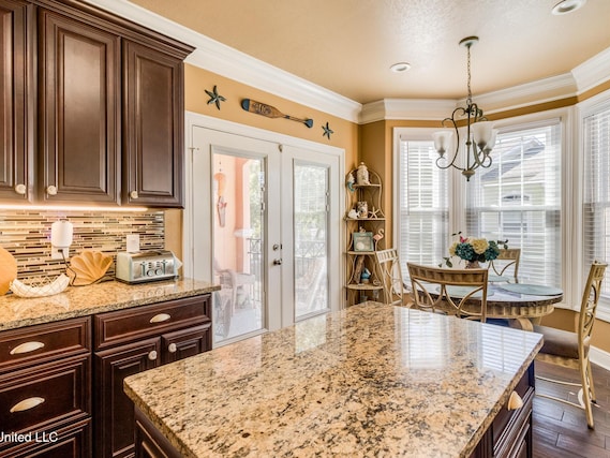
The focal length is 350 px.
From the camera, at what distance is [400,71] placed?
329 cm

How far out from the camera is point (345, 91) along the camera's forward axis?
12.6 feet

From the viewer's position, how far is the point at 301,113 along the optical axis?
12.0 feet

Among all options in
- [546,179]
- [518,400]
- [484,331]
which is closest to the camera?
[518,400]

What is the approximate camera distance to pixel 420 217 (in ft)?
13.9

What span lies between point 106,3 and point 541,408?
3.98 metres

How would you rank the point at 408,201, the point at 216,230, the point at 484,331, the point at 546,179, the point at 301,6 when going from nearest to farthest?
1. the point at 484,331
2. the point at 301,6
3. the point at 216,230
4. the point at 546,179
5. the point at 408,201

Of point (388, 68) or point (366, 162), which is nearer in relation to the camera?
point (388, 68)

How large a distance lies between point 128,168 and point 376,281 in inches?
119

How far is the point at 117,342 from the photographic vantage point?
1.72m

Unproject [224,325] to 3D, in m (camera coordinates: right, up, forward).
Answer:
(-0.67, -0.81, 2.91)

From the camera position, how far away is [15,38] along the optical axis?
5.58 ft

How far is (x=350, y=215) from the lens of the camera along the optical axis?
4154 millimetres

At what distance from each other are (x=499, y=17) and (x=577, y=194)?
6.56ft

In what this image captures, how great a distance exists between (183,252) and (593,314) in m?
2.88

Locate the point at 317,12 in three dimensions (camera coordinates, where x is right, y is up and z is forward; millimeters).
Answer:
(87, 1461, 2338)

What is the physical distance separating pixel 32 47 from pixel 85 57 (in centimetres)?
23

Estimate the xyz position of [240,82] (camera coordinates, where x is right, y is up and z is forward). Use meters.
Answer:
(-0.57, 1.30, 3.06)

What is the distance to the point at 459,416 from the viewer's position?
73 cm

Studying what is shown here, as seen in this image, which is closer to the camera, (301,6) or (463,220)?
(301,6)

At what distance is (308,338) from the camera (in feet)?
3.95

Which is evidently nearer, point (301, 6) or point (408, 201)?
point (301, 6)

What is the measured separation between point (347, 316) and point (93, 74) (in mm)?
1915
